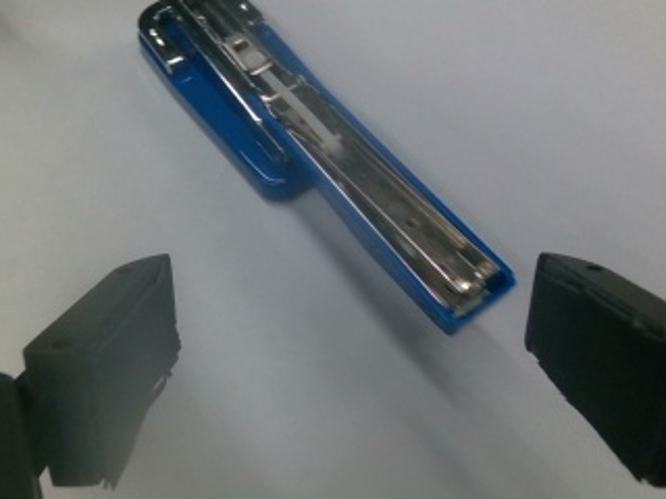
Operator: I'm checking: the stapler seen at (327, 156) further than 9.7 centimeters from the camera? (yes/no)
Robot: yes
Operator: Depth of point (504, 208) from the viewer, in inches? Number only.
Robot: 7.0
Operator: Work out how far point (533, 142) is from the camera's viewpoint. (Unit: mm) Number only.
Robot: 190
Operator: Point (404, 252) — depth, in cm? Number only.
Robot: 13.3
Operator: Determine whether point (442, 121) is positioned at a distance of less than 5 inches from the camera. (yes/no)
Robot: no
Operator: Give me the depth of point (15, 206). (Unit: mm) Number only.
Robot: 188
